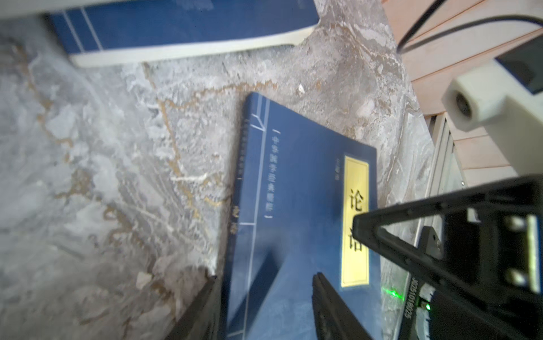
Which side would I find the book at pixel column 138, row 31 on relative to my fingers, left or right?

left

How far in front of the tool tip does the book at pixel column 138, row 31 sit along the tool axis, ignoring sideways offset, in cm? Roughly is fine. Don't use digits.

three centimetres

